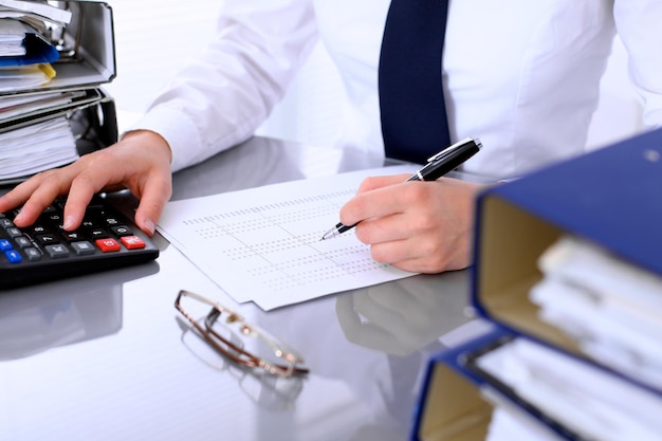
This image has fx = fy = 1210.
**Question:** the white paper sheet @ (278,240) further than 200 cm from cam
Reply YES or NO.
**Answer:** NO.

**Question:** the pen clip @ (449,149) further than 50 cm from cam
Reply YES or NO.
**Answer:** YES.

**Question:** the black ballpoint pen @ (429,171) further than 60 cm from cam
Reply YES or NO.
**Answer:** YES.

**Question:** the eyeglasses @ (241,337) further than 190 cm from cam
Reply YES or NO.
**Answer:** NO.

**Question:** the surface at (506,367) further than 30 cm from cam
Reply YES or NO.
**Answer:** YES.

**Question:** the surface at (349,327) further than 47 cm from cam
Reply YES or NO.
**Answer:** YES.

